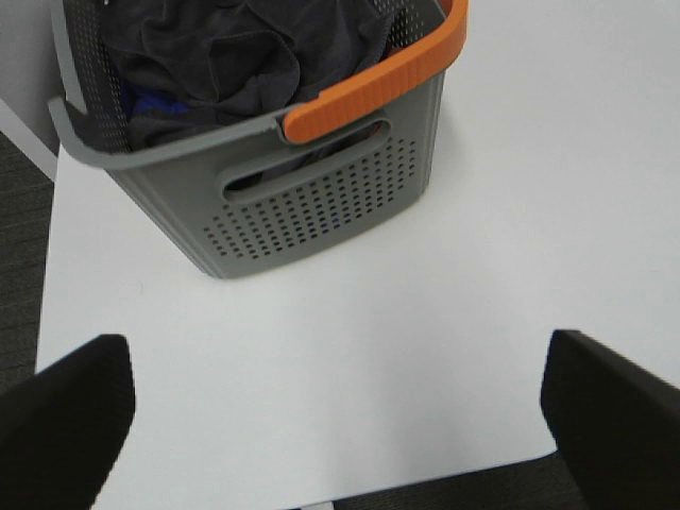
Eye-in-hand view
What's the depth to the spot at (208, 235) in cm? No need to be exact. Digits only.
38
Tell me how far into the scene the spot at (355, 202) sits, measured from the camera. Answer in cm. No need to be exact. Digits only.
42
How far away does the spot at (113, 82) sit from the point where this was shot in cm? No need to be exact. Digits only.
49
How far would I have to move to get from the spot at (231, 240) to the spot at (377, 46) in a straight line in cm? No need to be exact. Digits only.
20
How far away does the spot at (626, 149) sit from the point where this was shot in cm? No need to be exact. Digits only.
48
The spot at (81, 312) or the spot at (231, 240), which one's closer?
spot at (231, 240)
